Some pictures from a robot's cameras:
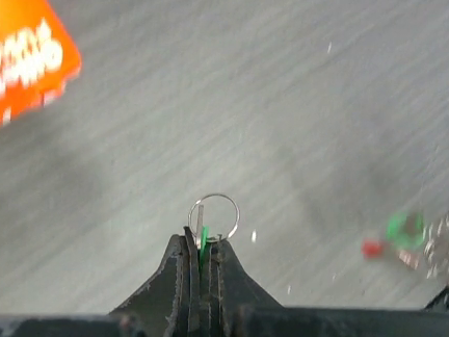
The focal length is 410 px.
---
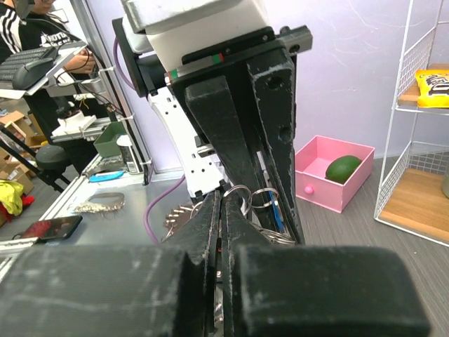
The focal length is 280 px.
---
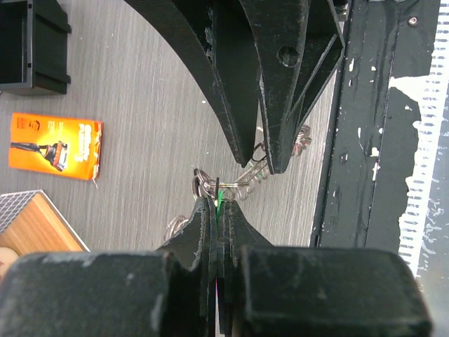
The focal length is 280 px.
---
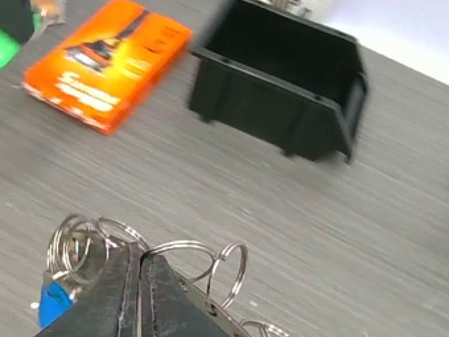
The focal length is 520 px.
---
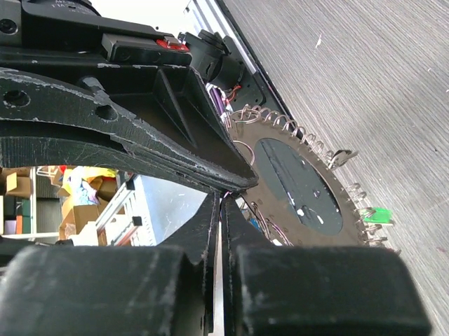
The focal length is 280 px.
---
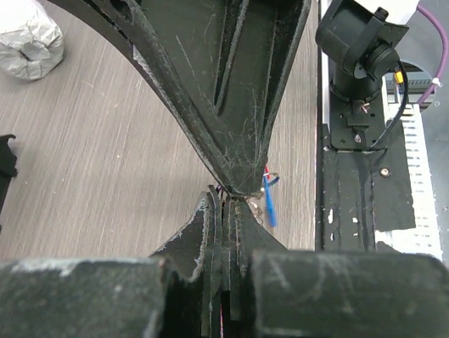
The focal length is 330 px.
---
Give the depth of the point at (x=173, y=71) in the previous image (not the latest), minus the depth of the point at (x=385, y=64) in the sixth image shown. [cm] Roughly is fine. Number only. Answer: -20
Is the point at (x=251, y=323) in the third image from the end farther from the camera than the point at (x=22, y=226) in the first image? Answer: Yes.
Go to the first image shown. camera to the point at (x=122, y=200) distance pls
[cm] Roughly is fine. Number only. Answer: 29
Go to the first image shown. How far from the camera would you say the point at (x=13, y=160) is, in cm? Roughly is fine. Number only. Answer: 26
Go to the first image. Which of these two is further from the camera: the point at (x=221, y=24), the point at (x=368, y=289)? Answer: point at (x=368, y=289)
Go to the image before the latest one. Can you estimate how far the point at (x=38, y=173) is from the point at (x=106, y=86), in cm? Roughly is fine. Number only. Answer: 436
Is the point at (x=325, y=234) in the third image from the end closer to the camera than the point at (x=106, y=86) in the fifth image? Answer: No.
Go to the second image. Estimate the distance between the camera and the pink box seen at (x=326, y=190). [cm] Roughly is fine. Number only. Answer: 58
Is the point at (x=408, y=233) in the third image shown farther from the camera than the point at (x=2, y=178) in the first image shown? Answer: Yes.
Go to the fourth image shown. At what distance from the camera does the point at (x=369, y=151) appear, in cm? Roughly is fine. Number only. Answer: 57
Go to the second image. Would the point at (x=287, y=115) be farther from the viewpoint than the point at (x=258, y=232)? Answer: Yes.
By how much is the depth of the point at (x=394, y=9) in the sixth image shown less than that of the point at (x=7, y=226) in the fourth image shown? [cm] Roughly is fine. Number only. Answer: 9
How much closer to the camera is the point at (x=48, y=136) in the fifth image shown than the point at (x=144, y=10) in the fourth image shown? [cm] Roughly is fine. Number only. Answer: 47
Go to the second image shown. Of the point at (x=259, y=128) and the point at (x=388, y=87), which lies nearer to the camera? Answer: point at (x=259, y=128)
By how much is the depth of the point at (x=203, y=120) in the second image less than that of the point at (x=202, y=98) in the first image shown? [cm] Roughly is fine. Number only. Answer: 17
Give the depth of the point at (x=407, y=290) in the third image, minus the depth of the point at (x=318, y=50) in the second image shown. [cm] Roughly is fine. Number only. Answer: -61
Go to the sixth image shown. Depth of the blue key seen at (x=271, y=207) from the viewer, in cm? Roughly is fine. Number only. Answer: 42
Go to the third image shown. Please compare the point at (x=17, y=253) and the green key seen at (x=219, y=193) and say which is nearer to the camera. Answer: green key seen at (x=219, y=193)
